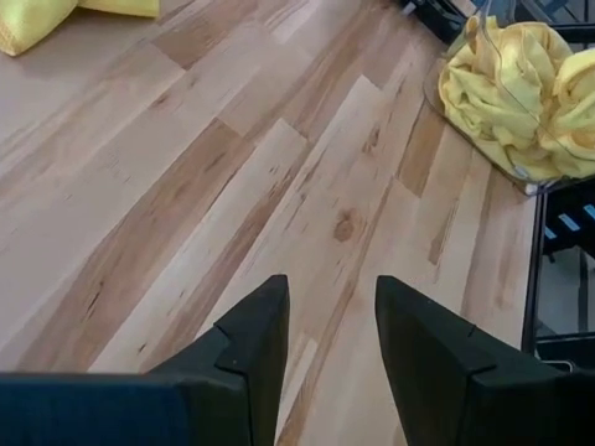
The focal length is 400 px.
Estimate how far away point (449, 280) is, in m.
0.426
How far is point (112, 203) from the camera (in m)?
0.281
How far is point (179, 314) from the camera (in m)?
0.277
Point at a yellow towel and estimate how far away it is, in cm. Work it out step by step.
Position in the image: (529, 100)
Opposite edges: (533, 180), (553, 30)
Size in pixels = √((553 - 533)² + (180 - 30)²) = 151 px
Real size ≈ 19.3 cm
Depth = focal length · real size / size in pixels = 400 · 19.3 / 151 = 51.1 cm
